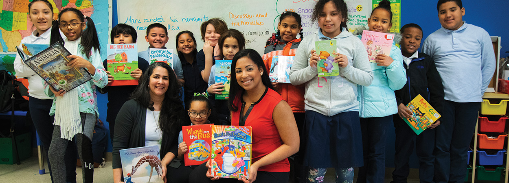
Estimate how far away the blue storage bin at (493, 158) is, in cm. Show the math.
Edge pixels: (477, 158), (503, 157)
Physical span ≈ 25.0 cm
Apparent span = √((503 − 477)² + (158 − 157)²) = 26 px
Focal length ≈ 290 px
Depth = focal length × physical span / apparent span = 290 × 25.0 / 26 = 278.8 cm
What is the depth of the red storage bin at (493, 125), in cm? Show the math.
Edge pixels: (478, 124), (505, 124)
Physical span ≈ 25.8 cm
Apparent span = 505 − 478 = 27 px
Depth = focal length × physical span / apparent span = 290 × 25.8 / 27 = 277.1 cm
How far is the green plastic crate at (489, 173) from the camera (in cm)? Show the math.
Edge pixels: (476, 172), (501, 174)
Physical span ≈ 24.8 cm
Apparent span = √((501 − 476)² + (174 − 172)²) = 25 px
Depth = focal length × physical span / apparent span = 290 × 24.8 / 25 = 287.7 cm
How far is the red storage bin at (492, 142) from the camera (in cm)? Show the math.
Edge pixels: (477, 141), (504, 142)
Physical span ≈ 26.0 cm
Apparent span = √((504 − 477)² + (142 − 141)²) = 27 px
Depth = focal length × physical span / apparent span = 290 × 26.0 / 27 = 279.3 cm
